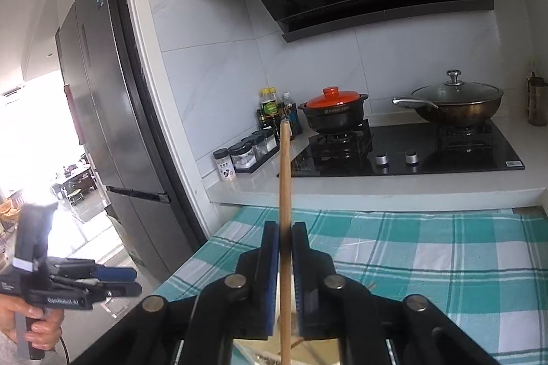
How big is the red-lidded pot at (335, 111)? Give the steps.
Physical size ~ 21.3 cm
Opposite edges: (303, 103), (363, 118)
Size in the image = sqrt((363 - 303)**2 + (118 - 103)**2) = 62 px
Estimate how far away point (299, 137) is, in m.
1.194
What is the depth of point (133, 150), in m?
0.976
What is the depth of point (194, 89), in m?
0.893
